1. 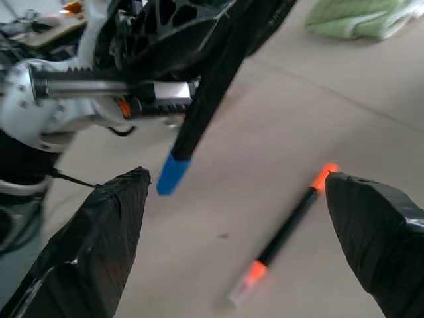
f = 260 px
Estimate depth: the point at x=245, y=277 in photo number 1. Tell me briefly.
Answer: It's about 19.3 centimetres away.
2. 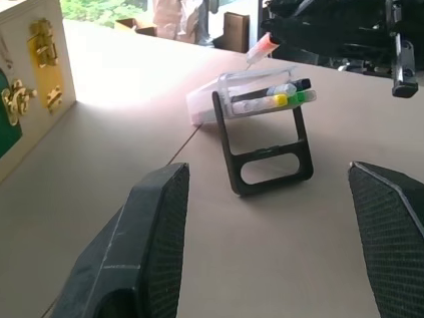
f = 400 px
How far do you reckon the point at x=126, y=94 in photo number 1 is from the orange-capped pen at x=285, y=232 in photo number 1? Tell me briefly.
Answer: 15.5 centimetres
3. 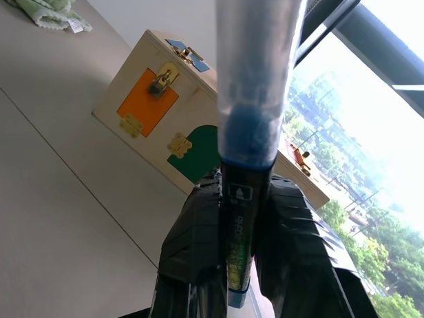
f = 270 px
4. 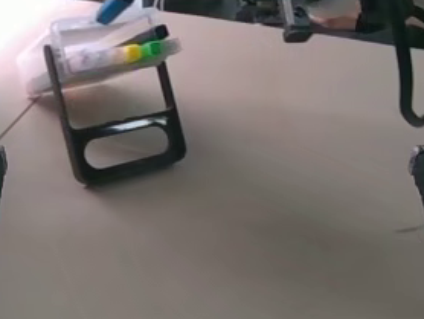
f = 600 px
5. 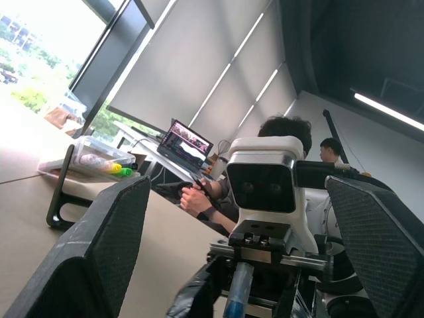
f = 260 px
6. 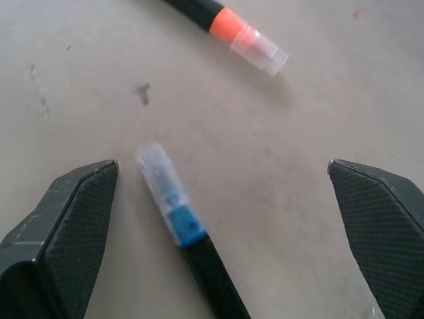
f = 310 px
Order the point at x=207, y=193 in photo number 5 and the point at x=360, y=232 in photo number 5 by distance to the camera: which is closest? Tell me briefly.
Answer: The point at x=360, y=232 in photo number 5, it seems.
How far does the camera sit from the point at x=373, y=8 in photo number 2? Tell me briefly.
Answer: The depth is 22.2 centimetres.
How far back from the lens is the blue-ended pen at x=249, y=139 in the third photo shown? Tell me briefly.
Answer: Somewhere near 5.7 centimetres.
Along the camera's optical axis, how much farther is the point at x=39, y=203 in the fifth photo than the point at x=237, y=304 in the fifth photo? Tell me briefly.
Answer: About 18.5 centimetres.
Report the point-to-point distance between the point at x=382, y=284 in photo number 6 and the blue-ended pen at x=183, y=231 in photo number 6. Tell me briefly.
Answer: I get 5.6 centimetres.
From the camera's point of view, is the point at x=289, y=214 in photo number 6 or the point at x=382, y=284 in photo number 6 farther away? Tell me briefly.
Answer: The point at x=289, y=214 in photo number 6 is further away.
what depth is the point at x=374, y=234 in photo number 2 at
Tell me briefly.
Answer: Roughly 8.6 centimetres from the viewpoint.
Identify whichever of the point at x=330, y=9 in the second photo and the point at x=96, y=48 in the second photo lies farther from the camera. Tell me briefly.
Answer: The point at x=96, y=48 in the second photo is deeper.
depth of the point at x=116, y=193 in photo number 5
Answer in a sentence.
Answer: The point at x=116, y=193 in photo number 5 sits about 7.8 centimetres away.
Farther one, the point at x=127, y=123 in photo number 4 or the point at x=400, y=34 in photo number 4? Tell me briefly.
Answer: That would be the point at x=127, y=123 in photo number 4.
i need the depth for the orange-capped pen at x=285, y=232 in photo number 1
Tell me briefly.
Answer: Depth: 19.9 centimetres.
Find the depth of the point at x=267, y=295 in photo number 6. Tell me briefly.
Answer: Around 10.1 centimetres.
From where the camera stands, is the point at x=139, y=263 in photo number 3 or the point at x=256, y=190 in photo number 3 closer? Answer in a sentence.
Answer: It looks like the point at x=256, y=190 in photo number 3 is nearer.
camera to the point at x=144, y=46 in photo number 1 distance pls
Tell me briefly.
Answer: 9.7 centimetres from the camera.
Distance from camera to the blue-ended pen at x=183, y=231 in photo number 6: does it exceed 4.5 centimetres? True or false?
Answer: true
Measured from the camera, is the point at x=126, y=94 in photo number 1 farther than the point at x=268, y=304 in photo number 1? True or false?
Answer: false
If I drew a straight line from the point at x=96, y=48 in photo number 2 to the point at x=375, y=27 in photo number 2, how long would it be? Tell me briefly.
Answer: They're about 47.4 centimetres apart.
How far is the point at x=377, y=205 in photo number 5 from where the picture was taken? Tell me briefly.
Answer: Looks like 7.3 centimetres.
